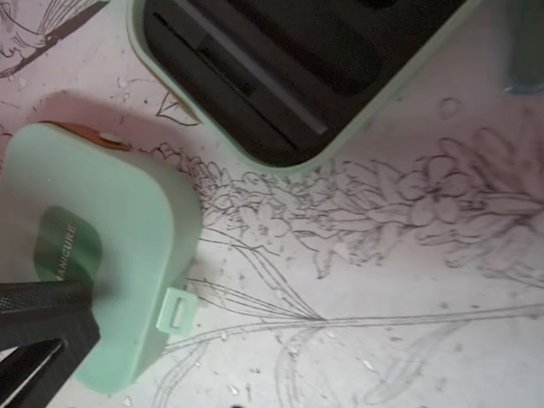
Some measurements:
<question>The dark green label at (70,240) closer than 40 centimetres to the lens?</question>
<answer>Yes</answer>
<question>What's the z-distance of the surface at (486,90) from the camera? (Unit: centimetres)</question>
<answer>Approx. 15.6 centimetres</answer>
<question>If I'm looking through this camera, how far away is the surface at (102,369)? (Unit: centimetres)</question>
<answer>Approx. 17.3 centimetres</answer>
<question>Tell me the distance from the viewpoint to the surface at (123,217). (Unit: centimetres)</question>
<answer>Approx. 16.5 centimetres</answer>
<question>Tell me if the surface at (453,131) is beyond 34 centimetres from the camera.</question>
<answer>No</answer>
